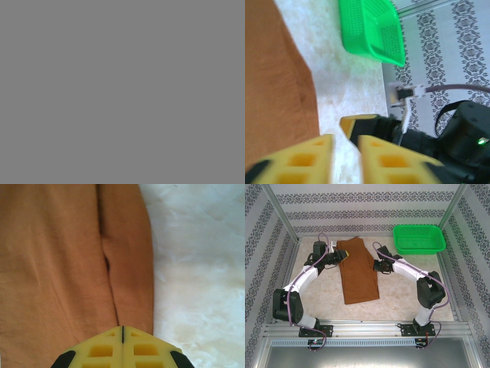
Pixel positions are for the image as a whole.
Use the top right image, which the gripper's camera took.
How far away is the cloth near (252, 78) from the hand's fingertips? Roughly is fine. Reply in plain English.
Looks like 230 mm.
